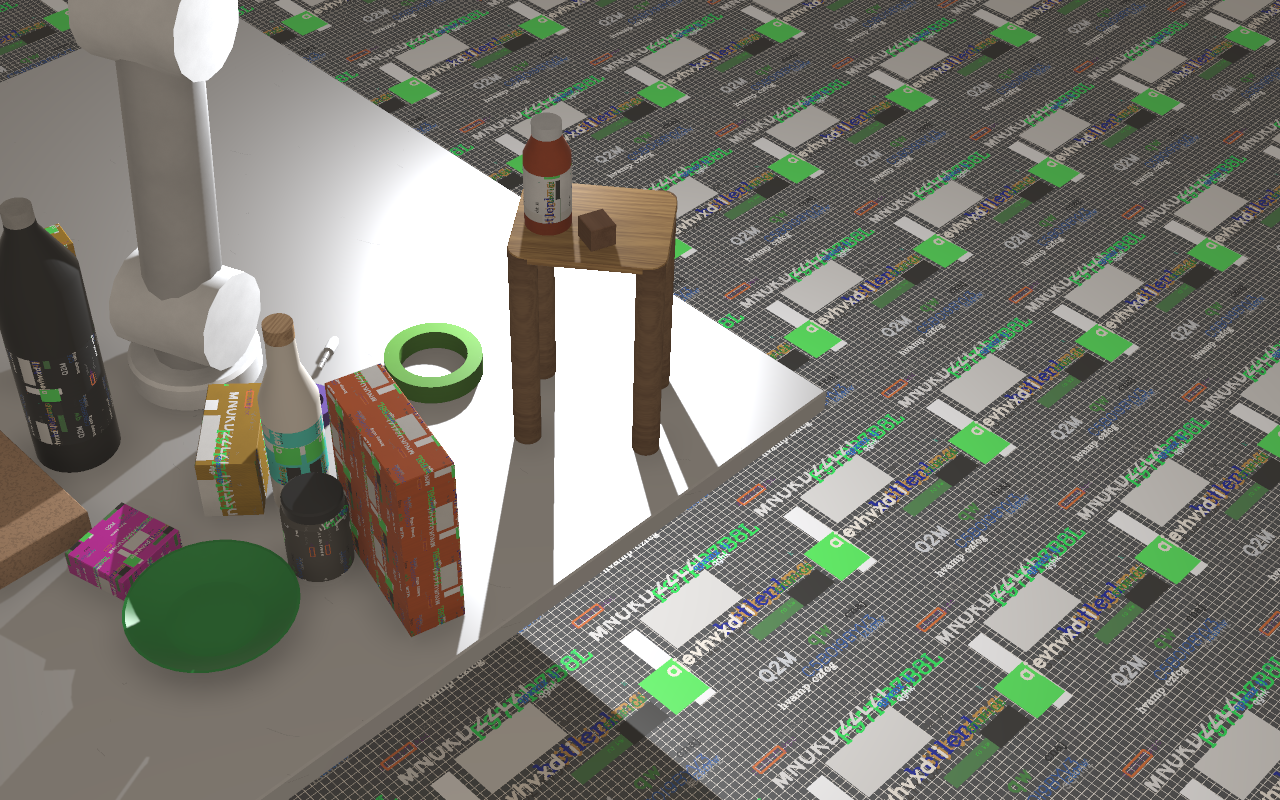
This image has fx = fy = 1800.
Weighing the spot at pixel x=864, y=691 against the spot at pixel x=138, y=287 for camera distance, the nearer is the spot at pixel x=138, y=287.
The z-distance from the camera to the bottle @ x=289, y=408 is 1.74 m.
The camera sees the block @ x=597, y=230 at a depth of 1.75 m.
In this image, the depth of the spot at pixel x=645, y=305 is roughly 1.77 m.
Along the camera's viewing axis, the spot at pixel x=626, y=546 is 1.84 m out.
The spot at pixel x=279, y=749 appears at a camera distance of 1.62 m.
